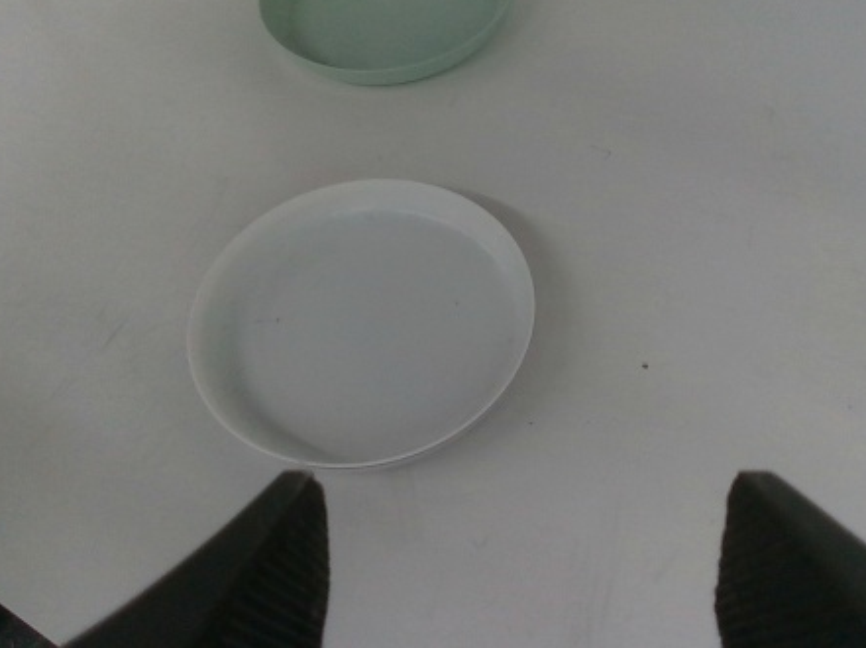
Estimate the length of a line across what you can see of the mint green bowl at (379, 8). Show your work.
Actual size ≈ 17.4 cm
Edge pixels: (262, 12), (503, 12)
Size in pixels = 503 − 262 = 241 px
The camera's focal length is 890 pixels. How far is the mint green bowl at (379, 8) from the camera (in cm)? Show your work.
Depth = focal length × actual size / size in pixels = 890 × 17.4 / 241 = 64.3 cm
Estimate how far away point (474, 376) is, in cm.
46.2
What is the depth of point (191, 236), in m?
0.546
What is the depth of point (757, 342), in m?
0.462
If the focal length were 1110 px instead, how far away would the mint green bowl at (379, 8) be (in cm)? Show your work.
Depth = focal length × actual size / size in pixels = 1110 × 17.4 / 241 = 80.1 cm
